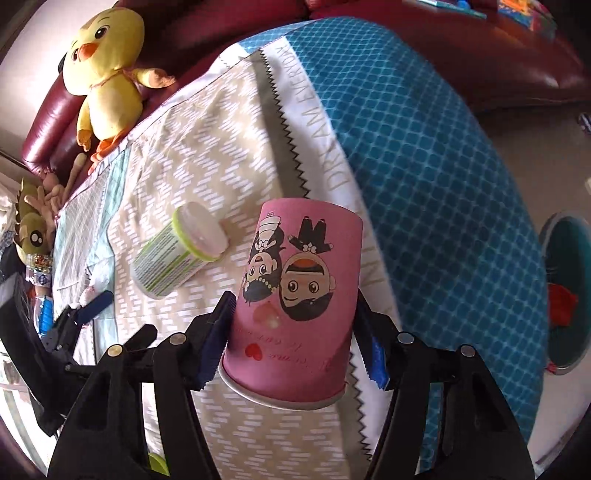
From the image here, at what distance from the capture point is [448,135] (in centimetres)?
14.0

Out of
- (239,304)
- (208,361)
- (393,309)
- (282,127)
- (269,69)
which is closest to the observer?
(208,361)

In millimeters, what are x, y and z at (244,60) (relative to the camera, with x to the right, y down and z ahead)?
(-73, -272, 263)

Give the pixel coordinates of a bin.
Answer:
[565, 295]

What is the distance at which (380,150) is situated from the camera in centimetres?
16.8

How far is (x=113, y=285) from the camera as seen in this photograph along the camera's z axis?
0.821 feet

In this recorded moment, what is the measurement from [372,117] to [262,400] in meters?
0.216

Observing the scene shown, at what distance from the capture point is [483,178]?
12.6 cm

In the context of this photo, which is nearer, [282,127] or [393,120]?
[393,120]

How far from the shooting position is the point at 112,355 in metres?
0.059

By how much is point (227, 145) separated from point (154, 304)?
19.6 cm

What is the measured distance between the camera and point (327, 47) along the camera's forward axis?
208 millimetres

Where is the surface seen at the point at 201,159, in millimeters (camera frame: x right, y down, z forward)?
(-106, -93, 240)

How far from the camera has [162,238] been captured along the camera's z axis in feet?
0.540

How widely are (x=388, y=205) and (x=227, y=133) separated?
0.194 m

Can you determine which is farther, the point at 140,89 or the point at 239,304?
the point at 140,89

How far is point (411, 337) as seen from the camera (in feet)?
0.248

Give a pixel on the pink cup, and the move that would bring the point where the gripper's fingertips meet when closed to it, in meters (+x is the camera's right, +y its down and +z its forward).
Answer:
(295, 299), offset (0.000, -0.011, -0.038)

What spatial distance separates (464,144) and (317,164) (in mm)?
130
